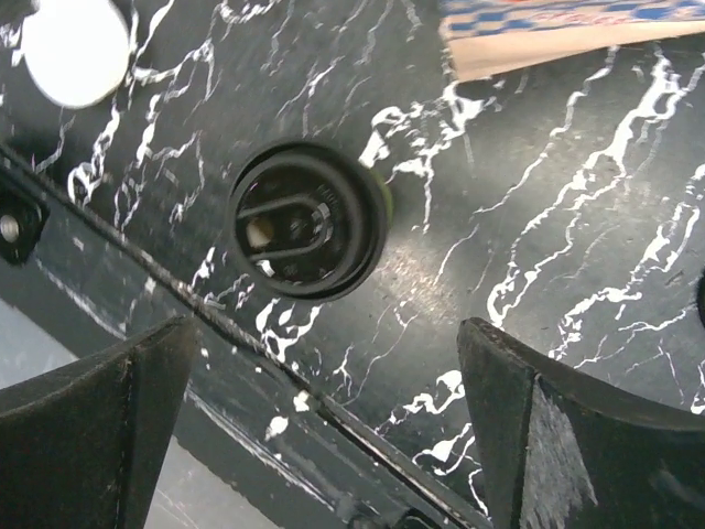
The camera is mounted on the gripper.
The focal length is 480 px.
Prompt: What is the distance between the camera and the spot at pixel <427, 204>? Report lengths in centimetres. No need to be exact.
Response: About 34cm

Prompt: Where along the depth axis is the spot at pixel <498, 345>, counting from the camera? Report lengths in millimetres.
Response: About 113mm

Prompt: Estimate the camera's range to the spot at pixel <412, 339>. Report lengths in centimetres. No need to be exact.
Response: About 37cm

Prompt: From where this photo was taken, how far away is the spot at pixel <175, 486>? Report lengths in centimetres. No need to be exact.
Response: About 45cm

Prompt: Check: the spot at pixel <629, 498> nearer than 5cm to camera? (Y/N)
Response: N

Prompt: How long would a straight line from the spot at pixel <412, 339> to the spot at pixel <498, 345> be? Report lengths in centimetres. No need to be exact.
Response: About 26cm

